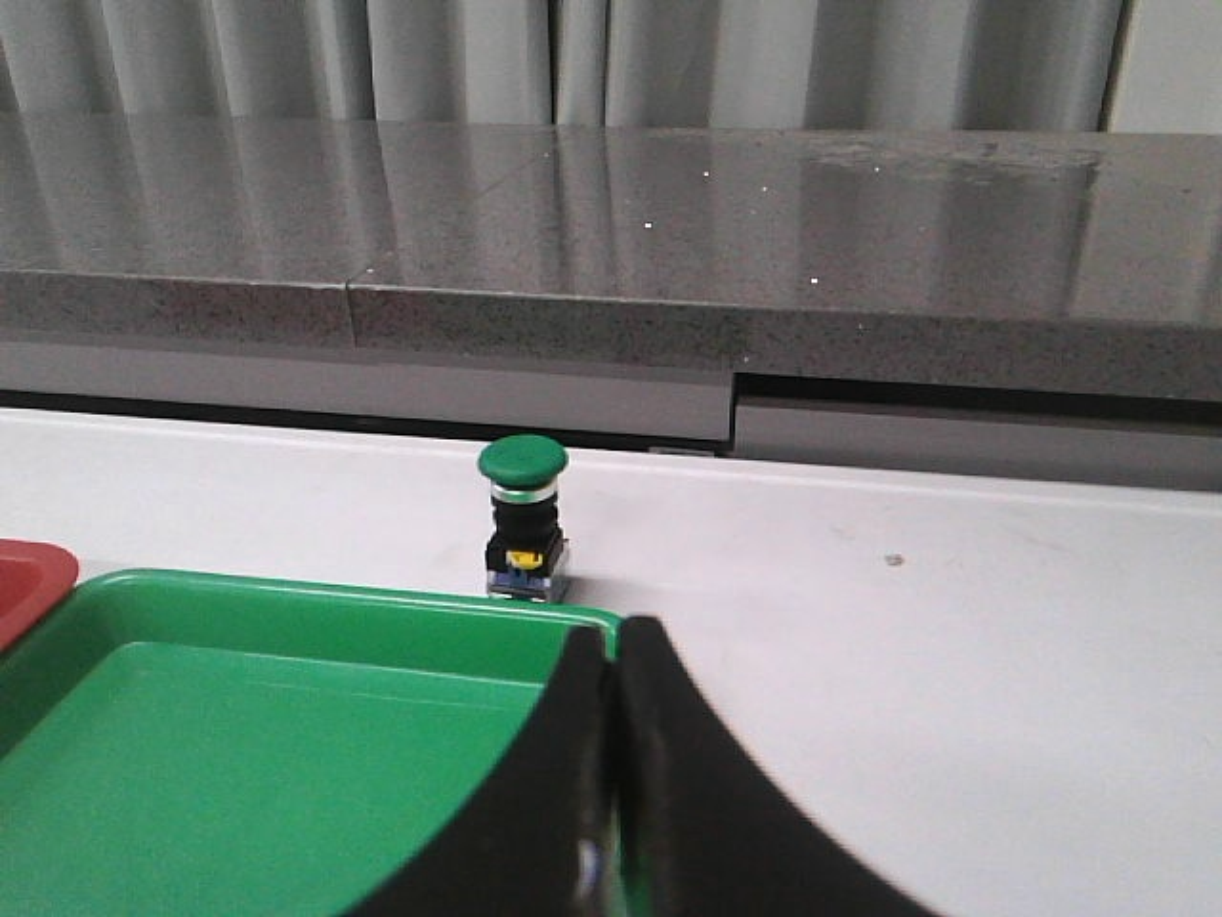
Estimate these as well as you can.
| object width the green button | 3.6 cm. |
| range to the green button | 39.2 cm. |
